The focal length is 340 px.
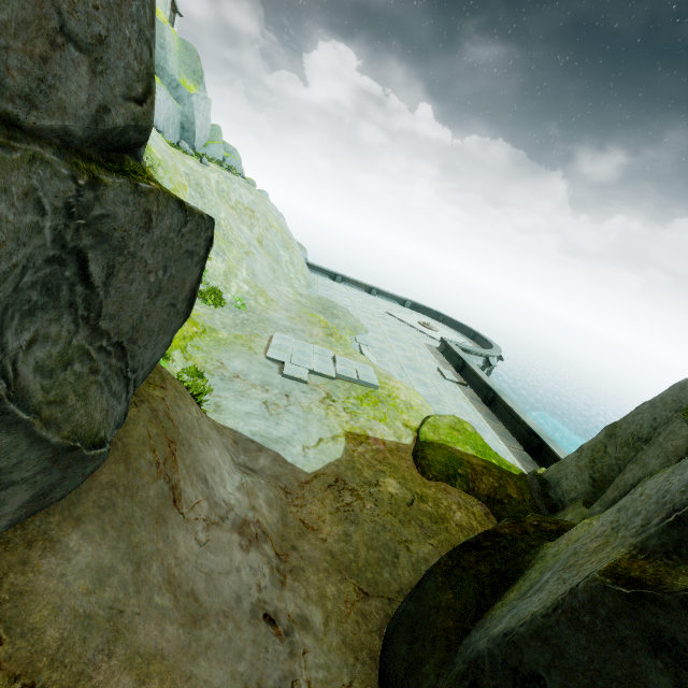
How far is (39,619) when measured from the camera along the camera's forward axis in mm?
2191

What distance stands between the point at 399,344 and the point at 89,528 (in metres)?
19.2

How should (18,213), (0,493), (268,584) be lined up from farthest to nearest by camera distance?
(268,584) → (0,493) → (18,213)

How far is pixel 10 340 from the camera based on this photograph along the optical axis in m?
1.48

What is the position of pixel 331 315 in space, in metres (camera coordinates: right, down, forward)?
(-0.69, -1.59, 19.16)

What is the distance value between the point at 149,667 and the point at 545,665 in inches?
123

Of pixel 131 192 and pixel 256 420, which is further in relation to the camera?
pixel 256 420

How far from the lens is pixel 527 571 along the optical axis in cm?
435

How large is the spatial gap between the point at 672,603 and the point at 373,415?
8082mm

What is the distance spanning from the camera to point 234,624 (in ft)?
11.7

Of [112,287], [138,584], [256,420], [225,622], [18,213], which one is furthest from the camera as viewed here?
[256,420]

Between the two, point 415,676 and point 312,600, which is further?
point 312,600

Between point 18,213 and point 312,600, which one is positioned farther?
point 312,600

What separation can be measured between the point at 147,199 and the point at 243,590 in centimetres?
413

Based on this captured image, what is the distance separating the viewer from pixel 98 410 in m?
2.26

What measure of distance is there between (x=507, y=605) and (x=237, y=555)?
123 inches

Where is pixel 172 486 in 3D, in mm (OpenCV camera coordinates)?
(-1792, 1489, 3596)

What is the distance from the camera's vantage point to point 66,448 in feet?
6.25

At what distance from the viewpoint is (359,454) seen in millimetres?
8281

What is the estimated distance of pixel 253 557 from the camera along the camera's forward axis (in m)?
4.31

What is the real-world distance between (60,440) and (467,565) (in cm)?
489

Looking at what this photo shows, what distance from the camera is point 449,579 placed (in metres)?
4.45

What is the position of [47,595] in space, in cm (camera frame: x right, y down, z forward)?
(-197, 167, 229)
